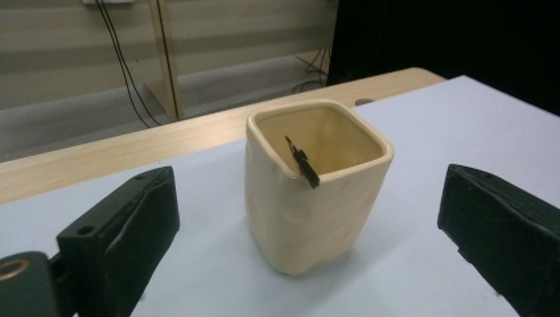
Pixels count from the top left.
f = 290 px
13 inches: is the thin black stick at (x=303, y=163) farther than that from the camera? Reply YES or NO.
NO
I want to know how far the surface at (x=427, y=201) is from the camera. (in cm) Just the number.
30.3
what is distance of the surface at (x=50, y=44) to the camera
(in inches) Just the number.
39.8
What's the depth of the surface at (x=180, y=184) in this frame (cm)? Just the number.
29.1
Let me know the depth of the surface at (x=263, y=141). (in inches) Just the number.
7.0
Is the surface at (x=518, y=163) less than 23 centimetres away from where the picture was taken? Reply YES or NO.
NO
